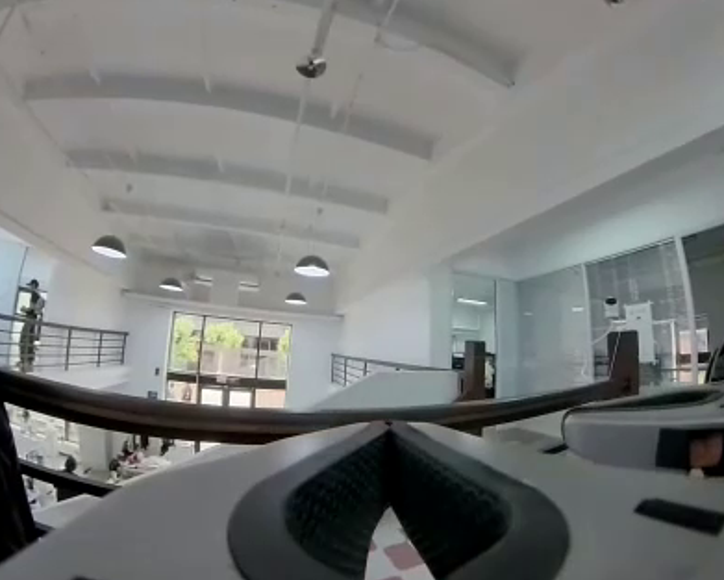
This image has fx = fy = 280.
Give an estimate of the distance between pixel (x=169, y=434) and pixel (x=519, y=338). (in centimetres) Round it. Number only.
450
Give an estimate of the distance between pixel (x=500, y=288) and pixel (x=487, y=193). (in centimetres) Round it. Number only.
207
Give an estimate of the distance between pixel (x=400, y=123) and pixel (x=463, y=147). (in centimetres) Round it. Number only.
80
Say whether pixel (x=400, y=123) is located less than 130 centimeters from the camera that shot this. (yes/no)
No
